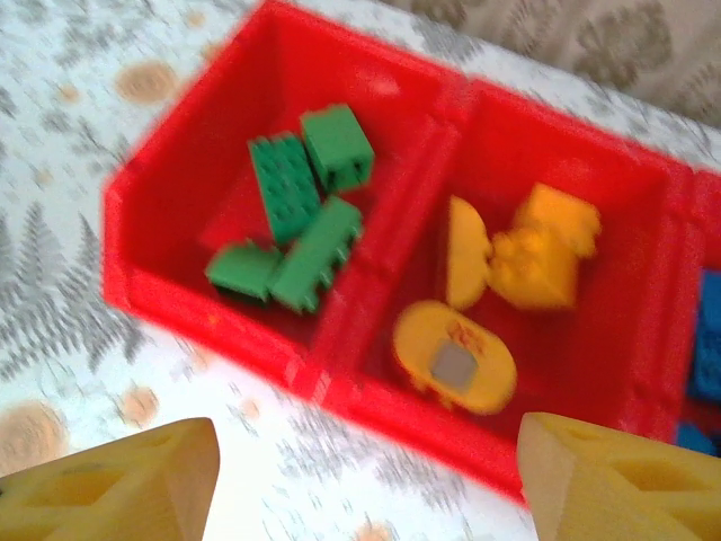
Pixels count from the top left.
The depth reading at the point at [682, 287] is 7.5 inches.
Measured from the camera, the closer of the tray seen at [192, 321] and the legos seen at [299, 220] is the tray.
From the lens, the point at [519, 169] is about 10.1 inches away.
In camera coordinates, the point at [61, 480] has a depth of 2.7 inches.
